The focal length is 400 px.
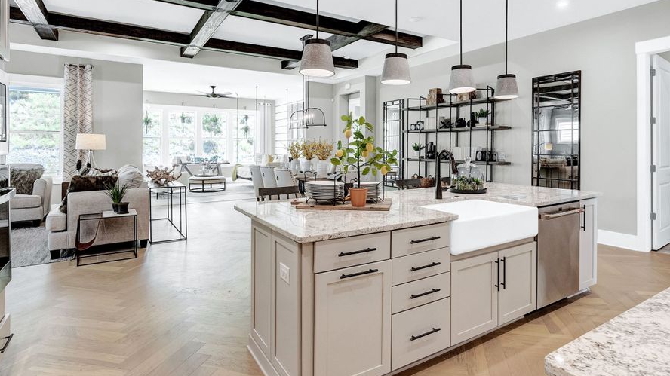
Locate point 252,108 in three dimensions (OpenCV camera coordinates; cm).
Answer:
(-283, -277, 1399)

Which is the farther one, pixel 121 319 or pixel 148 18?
pixel 148 18

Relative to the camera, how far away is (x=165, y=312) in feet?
10.0

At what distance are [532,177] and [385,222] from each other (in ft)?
14.4

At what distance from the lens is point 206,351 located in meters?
2.47

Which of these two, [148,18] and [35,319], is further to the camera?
[148,18]

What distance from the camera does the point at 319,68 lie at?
2.42 meters

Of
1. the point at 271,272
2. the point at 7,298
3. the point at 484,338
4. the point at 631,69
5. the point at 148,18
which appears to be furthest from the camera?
the point at 148,18

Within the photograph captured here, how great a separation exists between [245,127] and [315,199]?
1209 cm

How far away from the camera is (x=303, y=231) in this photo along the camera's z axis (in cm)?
177

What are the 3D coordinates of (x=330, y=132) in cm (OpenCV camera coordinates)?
(-10, -140, 1013)

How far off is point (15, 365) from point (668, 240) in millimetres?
6498

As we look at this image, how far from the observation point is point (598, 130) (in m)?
4.79

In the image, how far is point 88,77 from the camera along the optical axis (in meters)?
7.53

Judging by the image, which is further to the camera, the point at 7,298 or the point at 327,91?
the point at 327,91

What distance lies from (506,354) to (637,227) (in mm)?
3379

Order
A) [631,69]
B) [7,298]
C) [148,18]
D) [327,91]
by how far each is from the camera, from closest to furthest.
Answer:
[7,298] < [631,69] < [148,18] < [327,91]

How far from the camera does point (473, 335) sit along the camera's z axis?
233 cm

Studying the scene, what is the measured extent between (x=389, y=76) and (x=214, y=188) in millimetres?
9846

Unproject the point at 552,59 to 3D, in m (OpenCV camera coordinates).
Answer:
(2.97, -1.75, 5.22)

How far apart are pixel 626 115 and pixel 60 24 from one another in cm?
779

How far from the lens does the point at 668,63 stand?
467 cm

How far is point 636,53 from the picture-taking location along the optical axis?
4371 millimetres
